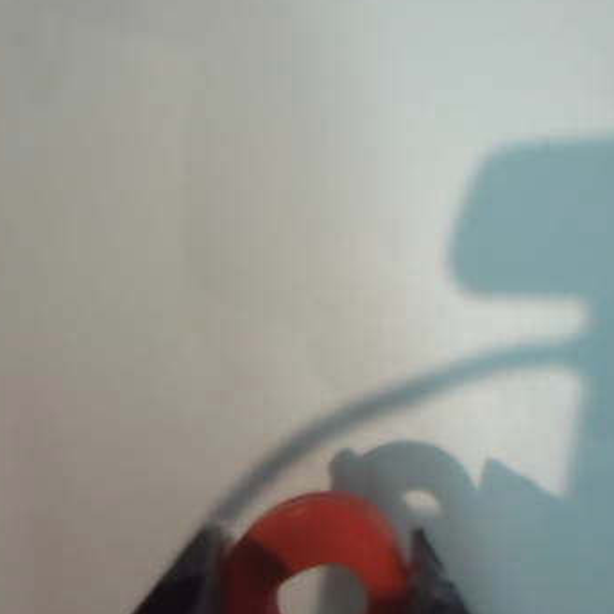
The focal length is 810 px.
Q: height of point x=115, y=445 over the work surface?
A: It's 0 mm up.
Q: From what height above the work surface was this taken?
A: The camera is at 128 mm.
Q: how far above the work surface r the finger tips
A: The drop is 37 mm.
